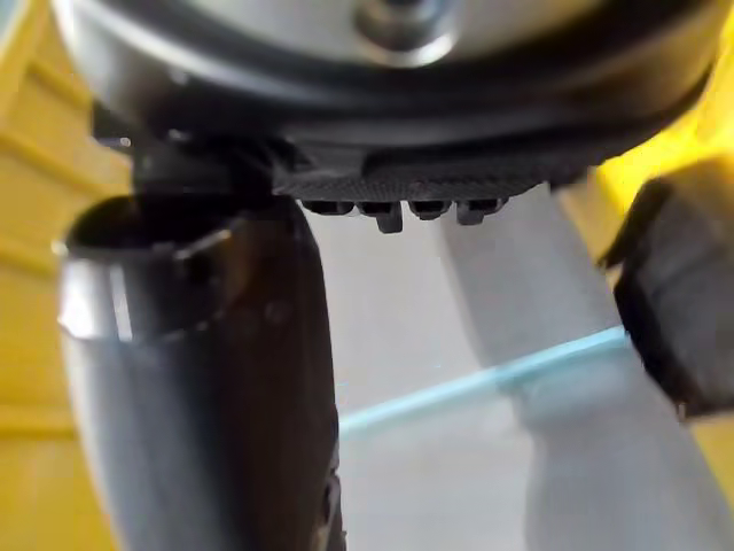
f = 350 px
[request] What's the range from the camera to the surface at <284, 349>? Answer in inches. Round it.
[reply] 2 inches
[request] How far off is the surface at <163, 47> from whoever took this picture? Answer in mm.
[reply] 46 millimetres
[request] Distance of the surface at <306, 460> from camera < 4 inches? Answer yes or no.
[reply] Yes
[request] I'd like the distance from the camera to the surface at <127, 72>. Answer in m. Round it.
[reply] 0.05 metres
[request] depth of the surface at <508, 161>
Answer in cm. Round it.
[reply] 6 centimetres
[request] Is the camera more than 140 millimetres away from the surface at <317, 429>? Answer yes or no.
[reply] No
